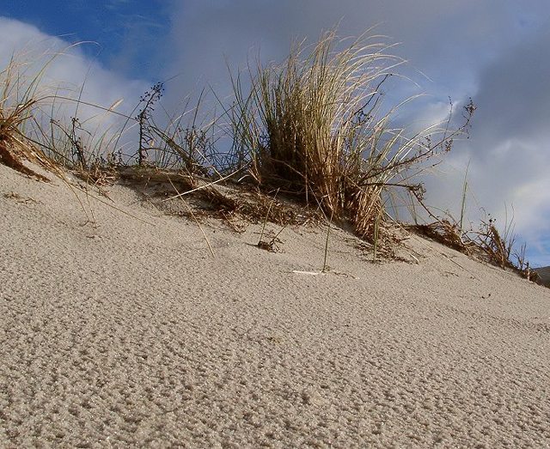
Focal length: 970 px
<question>Quick one: the point at (125,327) nearer the lens than the dry plant stem at (203,186)? (Y/N)</question>
<answer>Y</answer>
<question>How far apart are the dry plant stem at (203,186) and the point at (125,327) in real space, point to point?</question>
<answer>1.13 m</answer>
<question>For this photo, is the point at (278,226) or the point at (33,368) closer to the camera?</question>
<answer>The point at (33,368)</answer>
<question>Report the point-to-point distance between the point at (278,226) and the point at (306,222).</question>
<answer>0.11 m</answer>
<question>Estimate the camera's range to the point at (306,222).</question>
<answer>3.14 m</answer>
